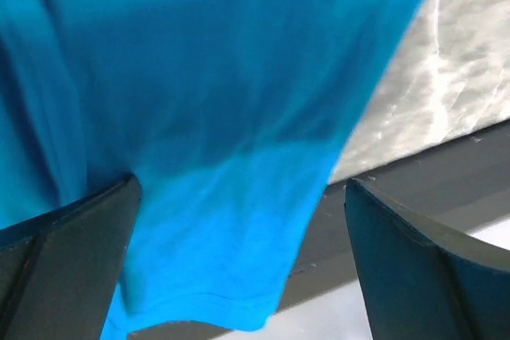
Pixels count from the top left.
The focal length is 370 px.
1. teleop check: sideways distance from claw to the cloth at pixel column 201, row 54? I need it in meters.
0.011 m left
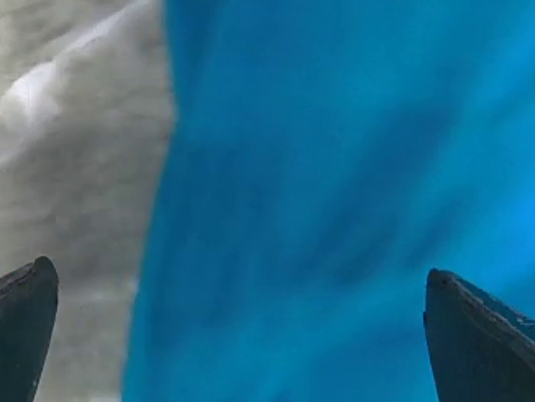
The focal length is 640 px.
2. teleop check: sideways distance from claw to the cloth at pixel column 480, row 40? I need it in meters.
0.065 m right
